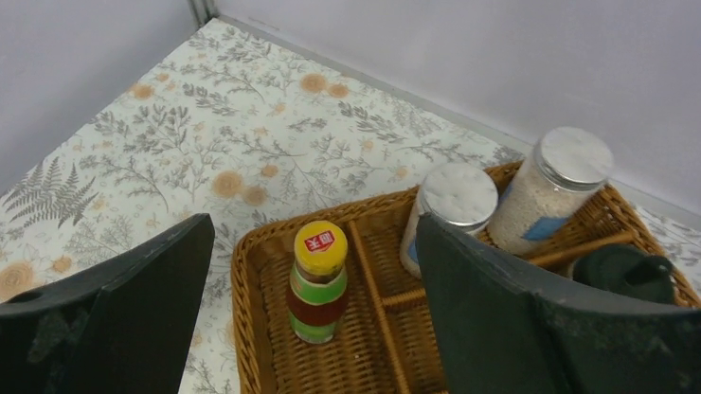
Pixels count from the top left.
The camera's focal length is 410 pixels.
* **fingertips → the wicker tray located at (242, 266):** 26.4 cm
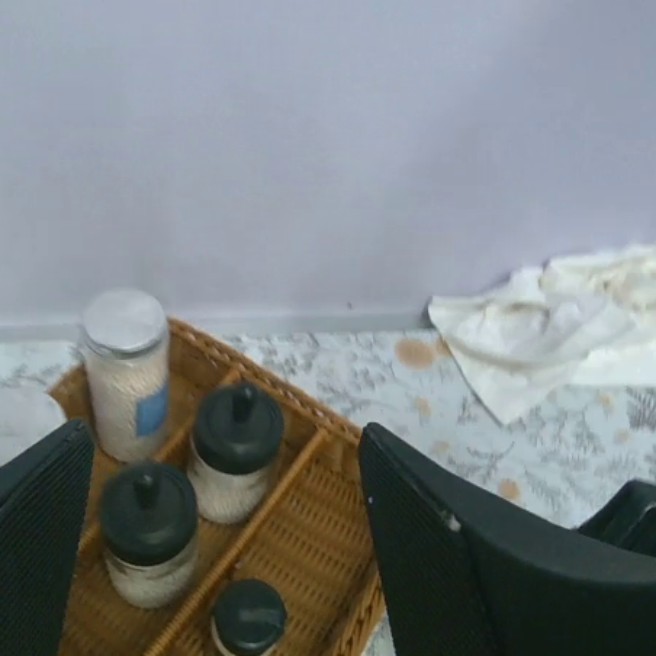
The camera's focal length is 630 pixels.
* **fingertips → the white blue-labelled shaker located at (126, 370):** 28.3 cm
